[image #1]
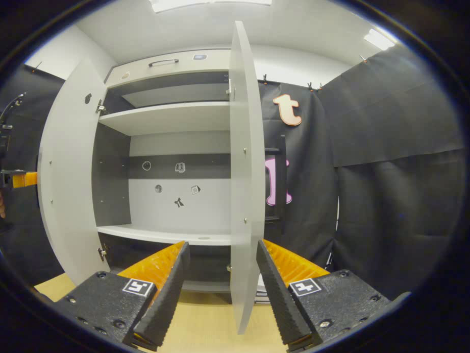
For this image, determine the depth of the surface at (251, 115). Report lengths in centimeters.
Roughly 17.0 cm from the viewpoint.
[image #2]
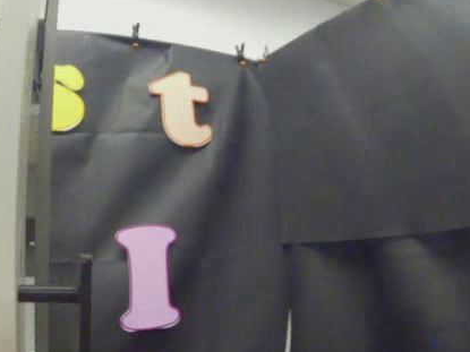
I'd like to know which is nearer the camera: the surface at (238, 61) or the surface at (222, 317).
Should be the surface at (222, 317).
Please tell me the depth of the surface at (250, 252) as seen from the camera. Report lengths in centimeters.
I'd say 107.2 cm.
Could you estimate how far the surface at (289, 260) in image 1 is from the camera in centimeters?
Roughly 10.4 cm.
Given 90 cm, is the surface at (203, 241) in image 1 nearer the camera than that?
yep
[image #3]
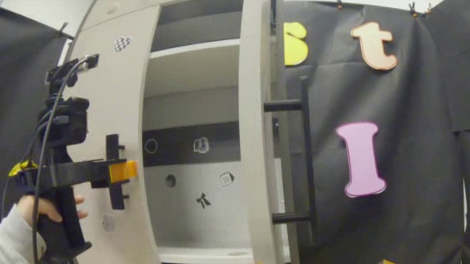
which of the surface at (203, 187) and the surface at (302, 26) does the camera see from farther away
The farther one is the surface at (302, 26).
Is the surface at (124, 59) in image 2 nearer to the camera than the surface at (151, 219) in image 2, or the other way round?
The surface at (151, 219) in image 2 is closer to the camera.
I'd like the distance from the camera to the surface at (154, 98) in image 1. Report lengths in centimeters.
Looks like 57.5 cm.
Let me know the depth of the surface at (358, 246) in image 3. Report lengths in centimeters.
81.5 cm.
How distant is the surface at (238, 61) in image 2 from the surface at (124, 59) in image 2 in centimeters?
Looks like 42.5 cm.
